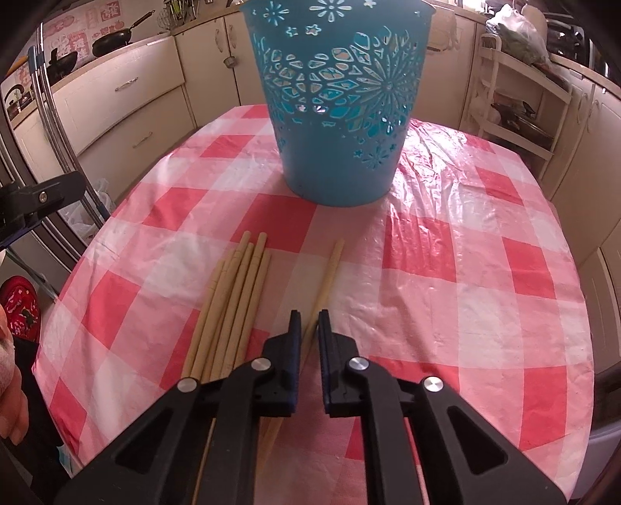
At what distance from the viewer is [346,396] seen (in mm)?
68

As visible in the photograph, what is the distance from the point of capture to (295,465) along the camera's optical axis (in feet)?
0.27

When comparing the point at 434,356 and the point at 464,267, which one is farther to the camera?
the point at 464,267

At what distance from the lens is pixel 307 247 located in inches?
6.34

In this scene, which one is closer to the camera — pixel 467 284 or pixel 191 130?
pixel 467 284

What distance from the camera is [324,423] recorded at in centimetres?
9.6

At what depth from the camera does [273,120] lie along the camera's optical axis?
5.88 inches

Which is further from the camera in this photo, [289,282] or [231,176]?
[231,176]

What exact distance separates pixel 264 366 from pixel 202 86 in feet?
4.82

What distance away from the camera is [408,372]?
0.352 feet

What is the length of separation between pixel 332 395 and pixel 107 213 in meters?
0.69

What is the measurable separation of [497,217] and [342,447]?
0.718ft

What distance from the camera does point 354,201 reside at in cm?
17.8

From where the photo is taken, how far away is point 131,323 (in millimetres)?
129

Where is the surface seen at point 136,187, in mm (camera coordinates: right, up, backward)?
(-210, 87, -221)

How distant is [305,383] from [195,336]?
0.07 meters

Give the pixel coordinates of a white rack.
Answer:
(516, 108)

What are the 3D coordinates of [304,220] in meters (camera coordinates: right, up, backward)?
(-0.005, 0.029, -0.176)

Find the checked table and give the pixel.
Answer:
[485, 271]

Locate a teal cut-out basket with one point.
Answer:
(334, 116)
